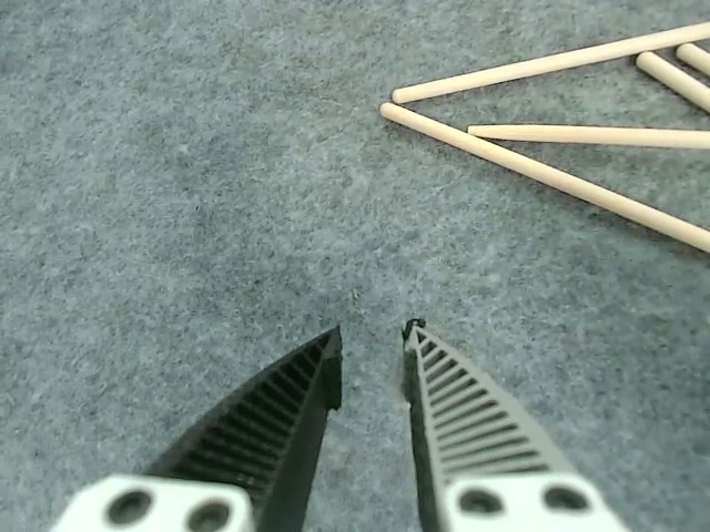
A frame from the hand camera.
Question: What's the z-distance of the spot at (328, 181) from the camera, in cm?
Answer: It's 19.4 centimetres away.

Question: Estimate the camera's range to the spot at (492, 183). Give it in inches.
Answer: Approximately 7.0 inches.

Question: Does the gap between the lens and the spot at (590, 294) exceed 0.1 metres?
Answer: yes

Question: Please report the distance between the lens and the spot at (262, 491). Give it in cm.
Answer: 8.0 centimetres, roughly.

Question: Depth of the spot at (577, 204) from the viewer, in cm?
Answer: 16.9 centimetres.

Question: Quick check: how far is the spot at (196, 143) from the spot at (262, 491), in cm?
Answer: Around 17.0 centimetres.

